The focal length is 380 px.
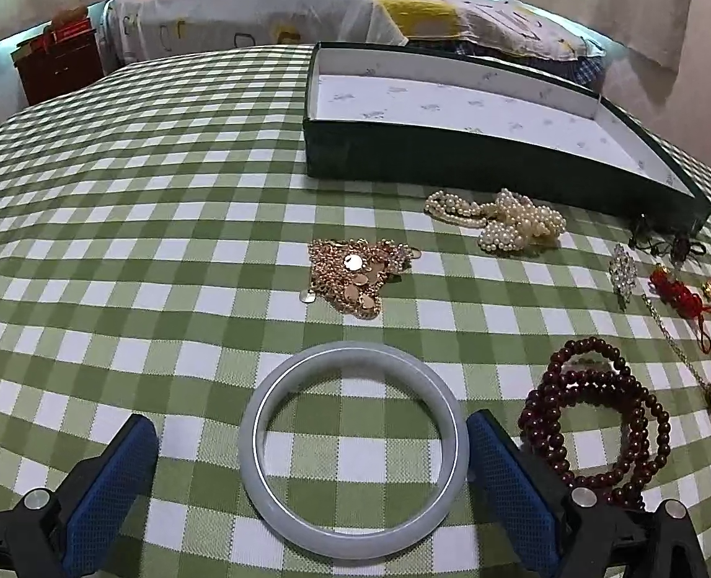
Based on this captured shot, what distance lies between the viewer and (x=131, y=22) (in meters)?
1.188

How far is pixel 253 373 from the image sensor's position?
124 mm

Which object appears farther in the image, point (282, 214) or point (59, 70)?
point (59, 70)

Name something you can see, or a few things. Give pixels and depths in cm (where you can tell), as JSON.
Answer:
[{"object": "pale jade bangle", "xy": [350, 450]}, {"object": "green checked tablecloth", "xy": [88, 282], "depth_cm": 14.4}, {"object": "gold coin chain", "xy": [358, 275]}]

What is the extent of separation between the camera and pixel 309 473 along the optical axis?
0.341ft

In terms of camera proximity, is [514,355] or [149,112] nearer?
[514,355]

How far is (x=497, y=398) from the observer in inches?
4.98

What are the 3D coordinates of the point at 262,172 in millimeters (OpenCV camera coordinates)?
(-52, -68, 208)

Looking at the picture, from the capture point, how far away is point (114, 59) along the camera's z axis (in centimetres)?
159.9

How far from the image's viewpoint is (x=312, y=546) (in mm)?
85

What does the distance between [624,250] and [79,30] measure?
2311mm

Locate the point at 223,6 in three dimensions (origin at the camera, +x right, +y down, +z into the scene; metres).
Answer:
(-0.315, -0.753, 0.751)

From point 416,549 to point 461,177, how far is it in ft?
0.602

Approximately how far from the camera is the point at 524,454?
3.40 inches

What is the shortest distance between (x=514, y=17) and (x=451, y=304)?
4.526 ft

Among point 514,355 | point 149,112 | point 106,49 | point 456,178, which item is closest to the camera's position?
point 514,355

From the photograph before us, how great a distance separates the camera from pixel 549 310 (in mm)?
157

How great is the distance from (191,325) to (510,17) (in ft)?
4.495
